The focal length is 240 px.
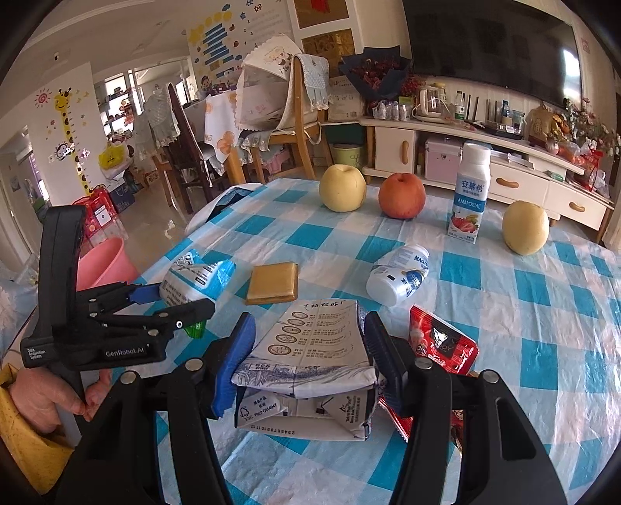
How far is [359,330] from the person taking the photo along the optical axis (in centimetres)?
10.8

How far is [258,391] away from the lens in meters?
0.08

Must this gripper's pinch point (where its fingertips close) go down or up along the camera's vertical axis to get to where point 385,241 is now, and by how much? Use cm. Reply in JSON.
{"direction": "up", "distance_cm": 5.8}

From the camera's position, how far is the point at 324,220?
0.39 metres

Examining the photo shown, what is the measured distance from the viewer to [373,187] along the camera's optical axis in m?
0.46

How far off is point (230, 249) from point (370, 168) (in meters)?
1.32

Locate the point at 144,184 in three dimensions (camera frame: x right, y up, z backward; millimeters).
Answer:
(-2443, 1051, -2733)

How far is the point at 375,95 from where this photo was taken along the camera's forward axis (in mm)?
1159

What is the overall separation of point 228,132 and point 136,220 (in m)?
1.51

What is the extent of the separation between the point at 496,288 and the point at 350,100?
153.6 cm

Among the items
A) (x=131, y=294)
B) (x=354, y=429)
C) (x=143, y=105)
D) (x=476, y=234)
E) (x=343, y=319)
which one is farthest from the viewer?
(x=143, y=105)

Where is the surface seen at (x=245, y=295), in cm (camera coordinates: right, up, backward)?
(-8.1, -4.6, -28.1)

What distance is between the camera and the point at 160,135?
1124mm

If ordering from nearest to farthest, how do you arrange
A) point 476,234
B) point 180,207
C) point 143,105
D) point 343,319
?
point 343,319 → point 476,234 → point 143,105 → point 180,207

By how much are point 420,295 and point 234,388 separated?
8.70 inches

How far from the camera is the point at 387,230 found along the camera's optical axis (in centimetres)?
34.4

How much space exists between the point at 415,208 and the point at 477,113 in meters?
1.42

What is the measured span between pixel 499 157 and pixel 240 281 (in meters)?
1.44

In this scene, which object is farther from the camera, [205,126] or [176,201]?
[176,201]

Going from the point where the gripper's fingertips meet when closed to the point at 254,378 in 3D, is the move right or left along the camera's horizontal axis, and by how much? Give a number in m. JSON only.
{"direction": "left", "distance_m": 0.022}

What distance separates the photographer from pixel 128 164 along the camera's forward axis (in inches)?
91.36

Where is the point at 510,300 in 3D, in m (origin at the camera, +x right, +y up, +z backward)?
(0.232, -0.050, -0.206)

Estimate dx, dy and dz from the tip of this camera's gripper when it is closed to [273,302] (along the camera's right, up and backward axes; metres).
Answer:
(-0.045, -0.015, -0.136)

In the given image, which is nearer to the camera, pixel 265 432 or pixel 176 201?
pixel 265 432

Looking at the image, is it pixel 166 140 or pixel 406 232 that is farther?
pixel 166 140

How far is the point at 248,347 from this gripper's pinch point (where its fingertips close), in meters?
0.04

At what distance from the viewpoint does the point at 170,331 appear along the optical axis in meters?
0.14
